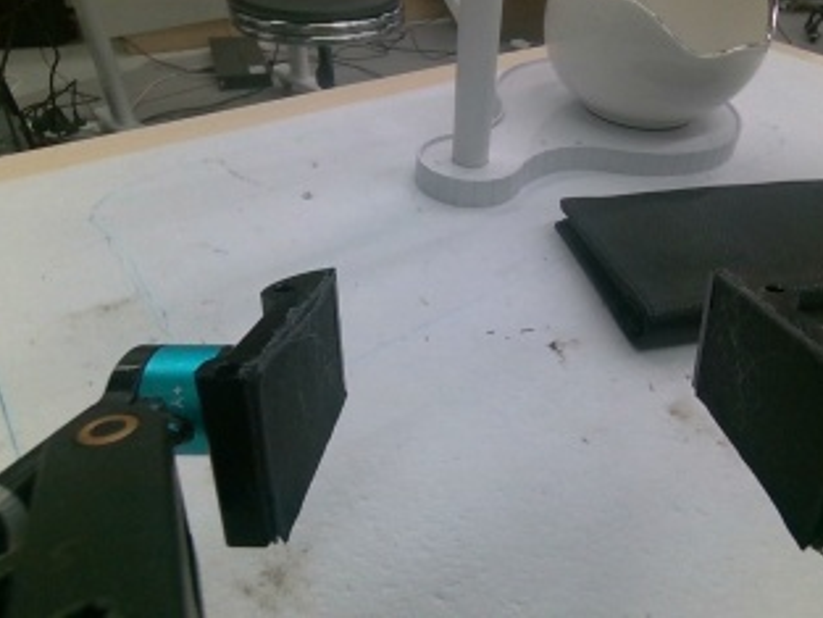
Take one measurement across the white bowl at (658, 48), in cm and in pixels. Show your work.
Physical size ~ 12.0 cm
Edges: (550, 57), (763, 57)
Size in pixels = 763 - 550 = 213 px
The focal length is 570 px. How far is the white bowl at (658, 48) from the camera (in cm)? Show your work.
Depth = focal length * physical size / size in pixels = 570 * 12.0 / 213 = 32.1 cm
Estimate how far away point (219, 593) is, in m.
0.143
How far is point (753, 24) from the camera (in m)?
0.345
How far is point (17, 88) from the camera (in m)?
1.649
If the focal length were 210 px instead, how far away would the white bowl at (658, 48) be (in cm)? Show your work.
Depth = focal length * physical size / size in pixels = 210 * 12.0 / 213 = 11.8 cm
